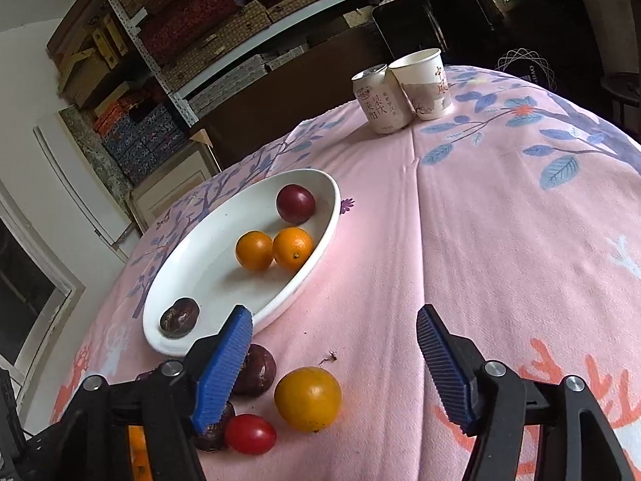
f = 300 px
**Which direction, left or right, should a viewer glance to move from the paper cup over to the orange-yellow fruit at 308,397 in this picture?**
Left.

**Which side of the image centre has room free of the paper cup, left or right?**
Left.

**Gust hitting the white oval plate at 199,257 on its centre-facing side: would it move right or left in the photo?**
Left.

